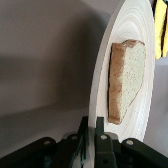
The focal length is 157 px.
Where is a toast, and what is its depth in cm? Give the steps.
Position in the image: (127, 75)
Edges: (120, 123), (130, 39)
Size in pixels = √((130 - 120)² + (123 - 39)²) = 85 px
Actual size ≈ 12.1 cm
Depth = focal length · actual size / size in pixels = 157 · 12.1 / 85 = 22.3 cm
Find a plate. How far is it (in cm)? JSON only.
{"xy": [133, 26], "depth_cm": 25.2}
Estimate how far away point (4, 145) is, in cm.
18.0
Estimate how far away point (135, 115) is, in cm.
33.1
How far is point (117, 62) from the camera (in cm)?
19.4
